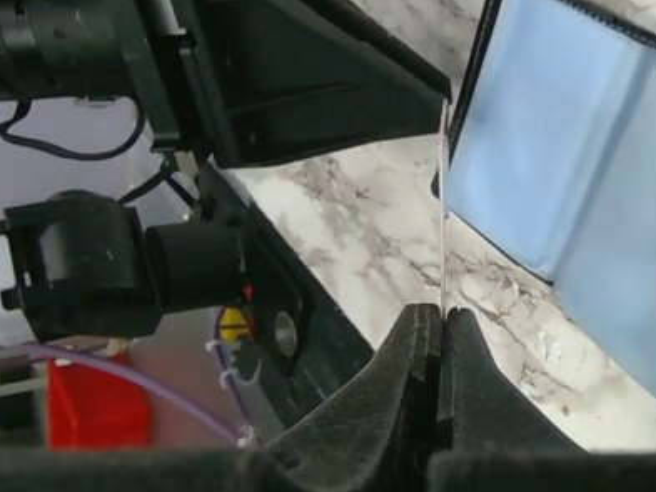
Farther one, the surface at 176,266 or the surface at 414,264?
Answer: The surface at 176,266
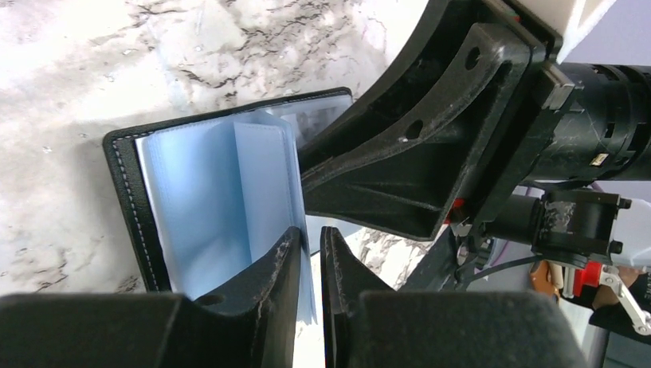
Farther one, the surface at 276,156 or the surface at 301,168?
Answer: The surface at 301,168
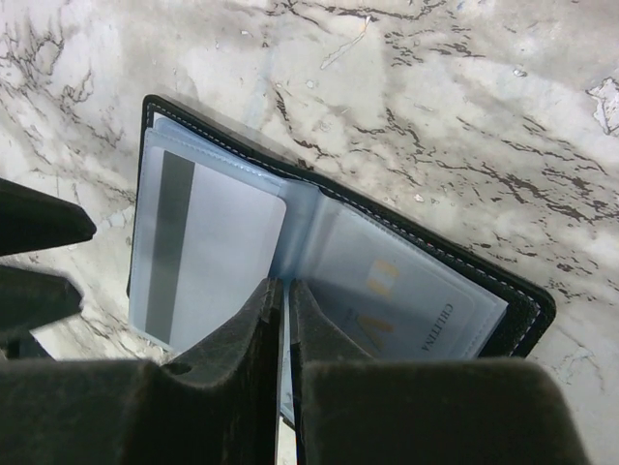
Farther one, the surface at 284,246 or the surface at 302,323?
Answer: The surface at 284,246
